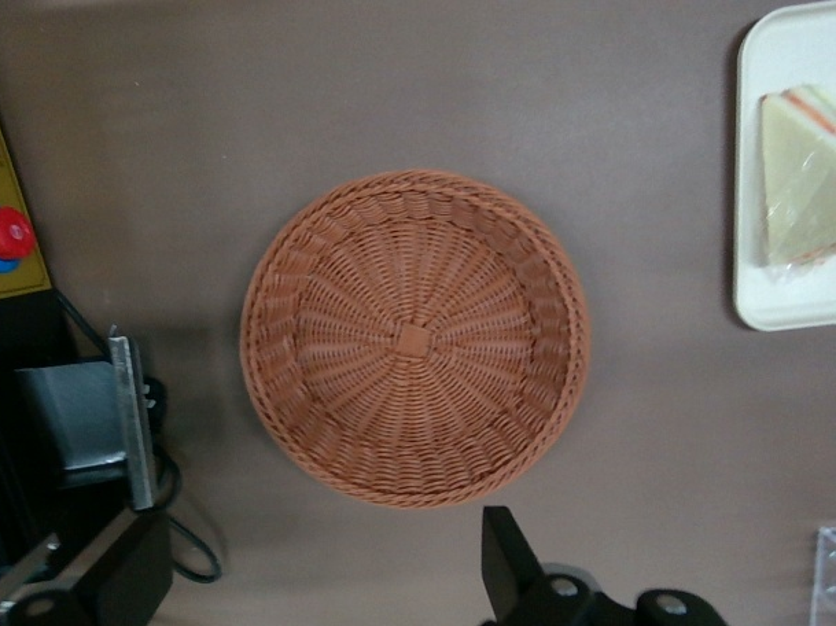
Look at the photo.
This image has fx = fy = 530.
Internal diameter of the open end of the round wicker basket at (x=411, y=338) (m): 0.274
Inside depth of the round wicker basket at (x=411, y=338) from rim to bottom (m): 0.045
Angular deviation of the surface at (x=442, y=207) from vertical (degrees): 27
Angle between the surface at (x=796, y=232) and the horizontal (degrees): 0
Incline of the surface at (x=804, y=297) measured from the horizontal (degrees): 1
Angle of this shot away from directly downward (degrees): 11
